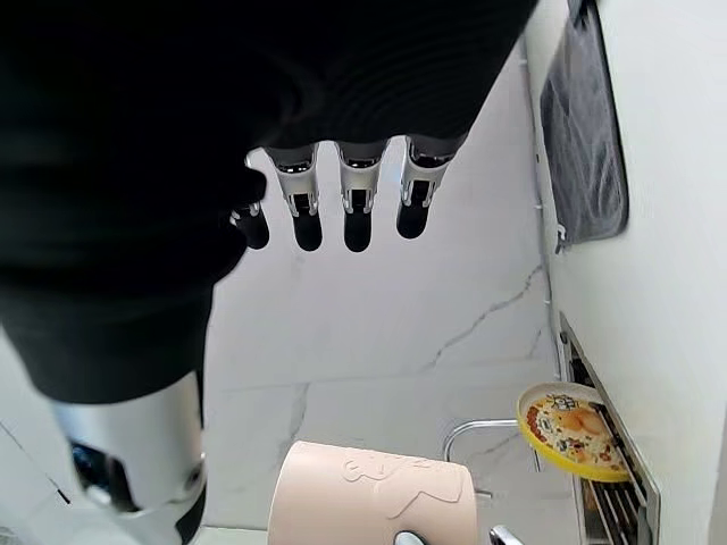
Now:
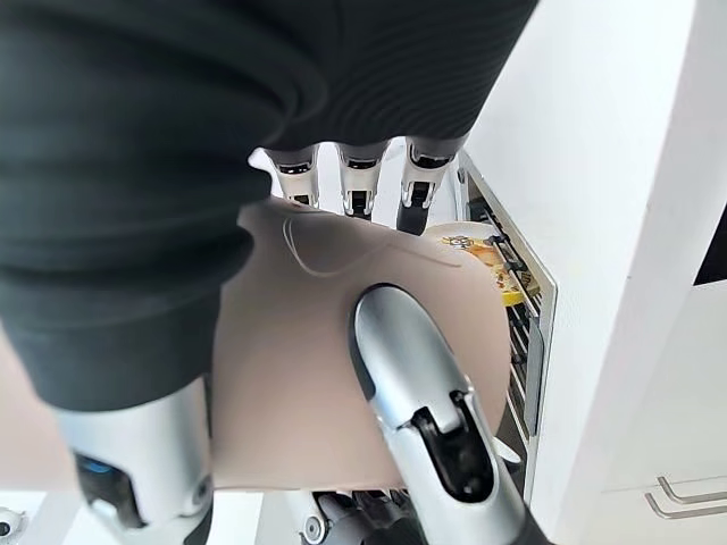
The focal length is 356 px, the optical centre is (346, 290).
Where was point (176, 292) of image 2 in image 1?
on the gripper
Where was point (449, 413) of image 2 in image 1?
out of view
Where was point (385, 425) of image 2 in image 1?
out of view
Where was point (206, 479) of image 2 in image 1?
on the gripper
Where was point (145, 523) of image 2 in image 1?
on the gripper
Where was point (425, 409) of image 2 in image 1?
out of view
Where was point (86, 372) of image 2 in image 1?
on the gripper
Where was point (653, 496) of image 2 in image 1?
out of view
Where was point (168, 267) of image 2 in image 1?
on the gripper
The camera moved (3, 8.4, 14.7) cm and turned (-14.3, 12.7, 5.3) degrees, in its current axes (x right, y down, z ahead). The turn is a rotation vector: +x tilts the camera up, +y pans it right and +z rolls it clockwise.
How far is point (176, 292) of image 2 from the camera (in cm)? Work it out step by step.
Same point in image 1: it moves with the camera, so can't triangulate
Depth: about 5.7 cm
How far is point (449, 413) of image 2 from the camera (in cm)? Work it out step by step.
Same point in image 1: out of view, so can't triangulate
Depth: about 8.7 cm
